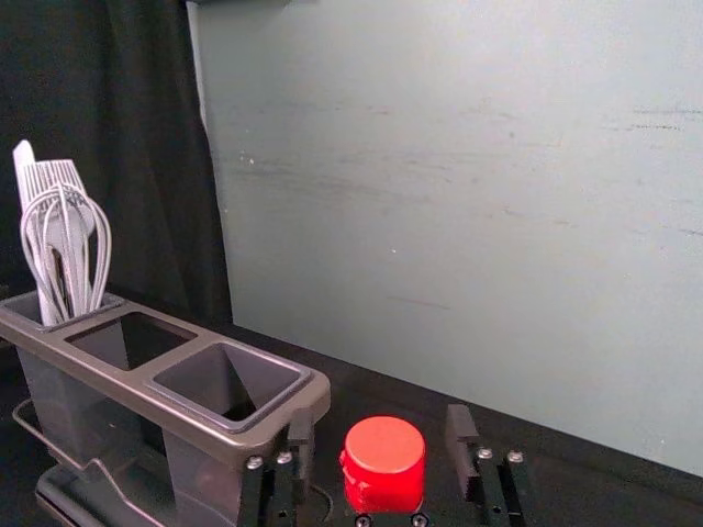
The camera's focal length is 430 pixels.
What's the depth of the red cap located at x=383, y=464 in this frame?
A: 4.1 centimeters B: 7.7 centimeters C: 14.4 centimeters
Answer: C
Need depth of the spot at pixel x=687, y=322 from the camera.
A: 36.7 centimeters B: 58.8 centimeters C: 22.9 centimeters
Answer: B
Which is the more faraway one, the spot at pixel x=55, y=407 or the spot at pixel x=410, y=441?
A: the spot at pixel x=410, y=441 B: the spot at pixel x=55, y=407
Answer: B
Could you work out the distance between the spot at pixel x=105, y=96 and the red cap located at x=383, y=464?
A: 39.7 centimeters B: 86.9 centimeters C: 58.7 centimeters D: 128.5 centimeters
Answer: B
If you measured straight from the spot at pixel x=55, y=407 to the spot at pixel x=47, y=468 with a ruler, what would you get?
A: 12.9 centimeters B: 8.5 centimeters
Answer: A
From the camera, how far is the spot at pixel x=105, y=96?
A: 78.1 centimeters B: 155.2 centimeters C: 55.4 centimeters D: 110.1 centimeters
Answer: A
